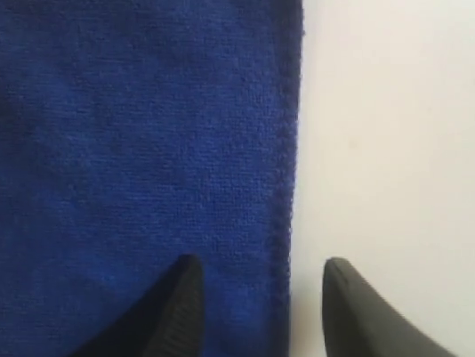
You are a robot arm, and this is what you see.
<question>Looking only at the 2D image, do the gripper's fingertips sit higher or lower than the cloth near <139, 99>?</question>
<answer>lower</answer>
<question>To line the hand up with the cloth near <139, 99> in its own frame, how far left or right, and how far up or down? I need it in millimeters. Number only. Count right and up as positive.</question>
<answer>-34, 48</answer>
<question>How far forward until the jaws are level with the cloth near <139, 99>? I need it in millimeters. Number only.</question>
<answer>25</answer>
